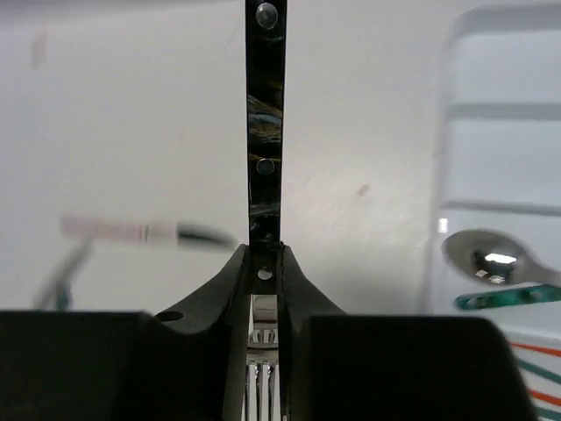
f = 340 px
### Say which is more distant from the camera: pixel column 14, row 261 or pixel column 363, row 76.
Pixel column 14, row 261 is further away.

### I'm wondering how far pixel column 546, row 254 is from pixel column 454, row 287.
~7.5 cm

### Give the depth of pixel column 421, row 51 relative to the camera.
Depth: 31.5 cm.

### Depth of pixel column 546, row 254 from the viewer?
The camera is 27.4 cm from pixel column 546, row 254.

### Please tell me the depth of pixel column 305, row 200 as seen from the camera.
Looks like 33.1 cm.

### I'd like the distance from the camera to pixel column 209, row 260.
35.1 cm or so.

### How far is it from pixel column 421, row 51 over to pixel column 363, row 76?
Around 5.6 cm.

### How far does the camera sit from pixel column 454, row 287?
It's 28.9 cm away.

